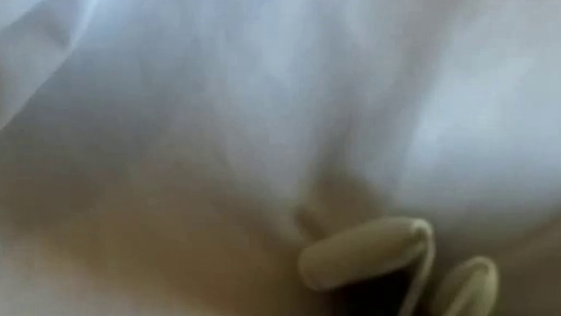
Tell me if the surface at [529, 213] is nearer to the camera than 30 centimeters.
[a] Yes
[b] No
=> [a] Yes
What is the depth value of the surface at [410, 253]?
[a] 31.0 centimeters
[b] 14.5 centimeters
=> [b] 14.5 centimeters
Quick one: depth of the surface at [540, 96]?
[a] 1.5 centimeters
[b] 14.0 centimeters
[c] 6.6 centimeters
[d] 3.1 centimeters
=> [b] 14.0 centimeters
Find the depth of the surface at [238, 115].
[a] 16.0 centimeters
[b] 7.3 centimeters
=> [a] 16.0 centimeters
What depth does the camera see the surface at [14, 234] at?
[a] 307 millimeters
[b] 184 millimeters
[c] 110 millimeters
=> [b] 184 millimeters
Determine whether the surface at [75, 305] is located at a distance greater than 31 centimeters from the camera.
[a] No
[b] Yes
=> [a] No
